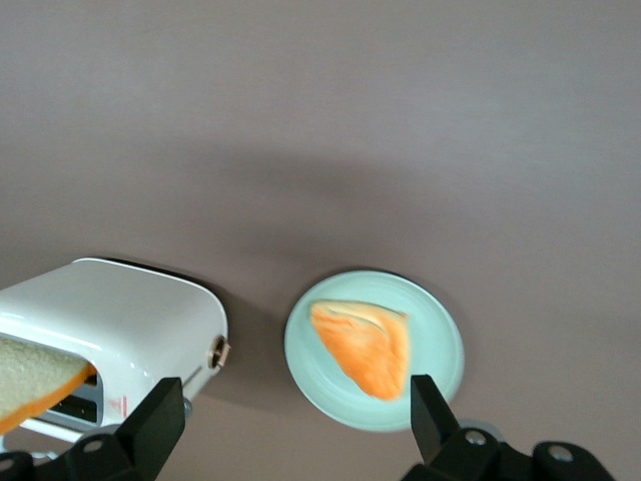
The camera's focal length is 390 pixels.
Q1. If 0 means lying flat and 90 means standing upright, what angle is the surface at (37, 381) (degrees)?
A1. 84°

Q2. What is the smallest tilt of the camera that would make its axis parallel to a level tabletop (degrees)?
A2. 72°

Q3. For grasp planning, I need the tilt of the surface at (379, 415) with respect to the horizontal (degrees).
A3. 24°

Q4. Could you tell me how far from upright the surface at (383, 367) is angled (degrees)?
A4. 57°

